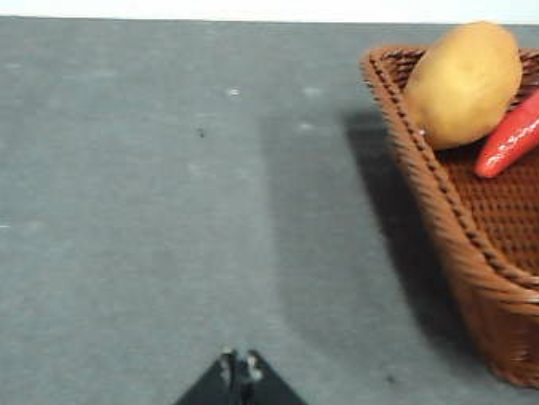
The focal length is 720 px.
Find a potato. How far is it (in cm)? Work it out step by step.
Location: (464, 82)
Endpoints: (429, 48), (499, 118)
Size in pixels = sqrt((499 - 429)^2 + (118 - 48)^2) = 99 px
Physical size ≈ 6.1 cm
Depth = focal length * physical size / size in pixels = 720 * 6.1 / 99 = 44.4 cm
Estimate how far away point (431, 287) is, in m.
0.367
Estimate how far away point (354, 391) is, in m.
0.303
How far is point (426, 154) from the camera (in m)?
0.351
